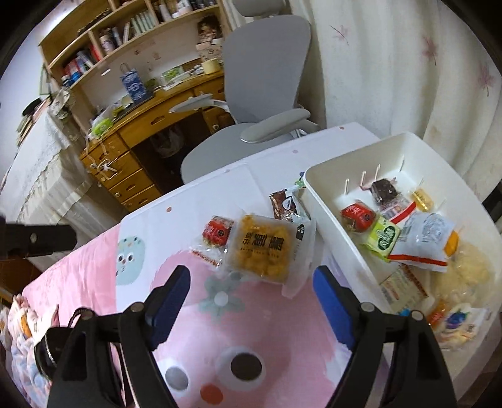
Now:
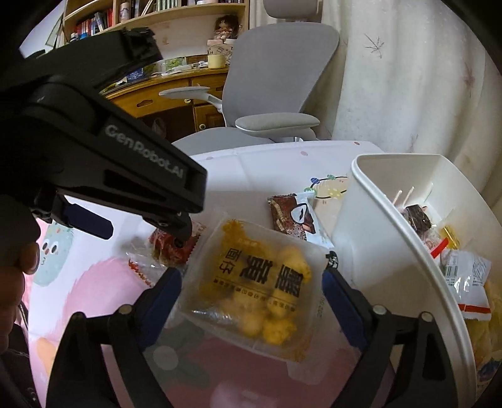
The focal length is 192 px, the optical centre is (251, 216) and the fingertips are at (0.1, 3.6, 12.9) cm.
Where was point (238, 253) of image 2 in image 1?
[250, 234]
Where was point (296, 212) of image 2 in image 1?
[285, 203]
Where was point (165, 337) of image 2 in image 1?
[220, 286]
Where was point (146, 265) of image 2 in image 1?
[204, 250]
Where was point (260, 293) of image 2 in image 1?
[263, 251]
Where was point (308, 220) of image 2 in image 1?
[292, 207]
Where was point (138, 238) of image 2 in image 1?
[195, 237]
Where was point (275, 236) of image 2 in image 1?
[269, 221]
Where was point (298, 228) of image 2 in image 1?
[287, 213]
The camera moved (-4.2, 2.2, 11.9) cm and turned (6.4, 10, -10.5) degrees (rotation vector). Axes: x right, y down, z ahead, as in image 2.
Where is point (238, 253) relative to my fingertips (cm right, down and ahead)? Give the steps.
Match in image 1: (250, 234)
Lens distortion: small
With the camera's turn undone = (250, 234) rotated by (-6.4, -10, 10.5) degrees = (211, 253)
Shift in x = 211 - 238 = -27 px
Pixels from centre = 211 - 251 = -40 px
Depth = (focal length * move right - pixels from centre * move ahead) / shift = (192 * (-4.2) - (-40) * 11.9) / (-27) = (-806.4 - (-476)) / (-27) = -330.4 / (-27) = 12.2 cm
Right of the camera = (x - centre x) * depth / focal length = (238 - 251) * 12.2 / 192 = -0.8 cm
Down from the camera = (y - centre y) * depth / focal length = (253 - 216) * 12.2 / 192 = 2.4 cm
From the fingertips = (right, down, depth) - fingertips = (-0.8, 2.4, 12.2) - (0.1, 3.6, 12.9) = (-0.9, -1.2, -0.7) cm
Would the fingertips close on that exact spot? maybe
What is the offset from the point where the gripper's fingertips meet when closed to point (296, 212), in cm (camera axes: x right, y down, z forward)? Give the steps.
Match in image 1: (285, 203)
Lens distortion: small
With the camera's turn undone = (285, 203) rotated by (-6.4, -10, 10.5) degrees = (251, 228)
Shift in x = 251 - 296 = -45 px
Pixels from centre = 251 - 251 = 0 px
Depth = (focal length * move right - pixels from centre * move ahead) / shift = (192 * (-4.2) - 0 * 11.9) / (-45) = (-806.4 - 0) / (-45) = -806.4 / (-45) = 17.9 cm
Right of the camera = (x - centre x) * depth / focal length = (296 - 251) * 17.9 / 192 = 4.2 cm
Down from the camera = (y - centre y) * depth / focal length = (212 - 216) * 17.9 / 192 = -0.4 cm
From the fingertips = (right, down, depth) - fingertips = (4.2, -0.4, 17.9) - (0.1, 3.6, 12.9) = (4.1, -4.0, 5.0) cm
Would the fingertips close on that exact spot? no
